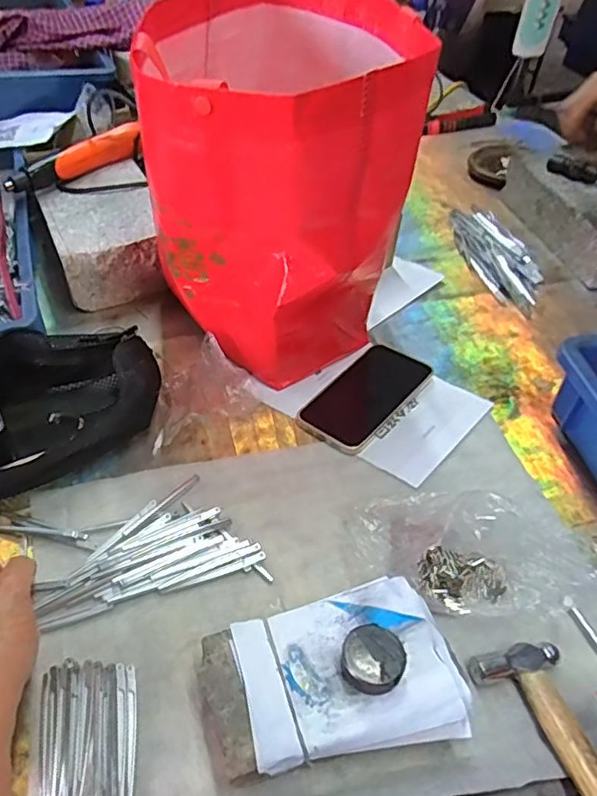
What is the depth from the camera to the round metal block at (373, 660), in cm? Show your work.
Edges: (373, 624), (373, 696)
Actual size across the line of sight: about 4.7 cm
Size in pixels = 696 - 624 = 72 px
Focal length: about 570 px
Distance from the camera = focal length * actual size / size in pixels = 570 * 4.7 / 72 = 37.2 cm
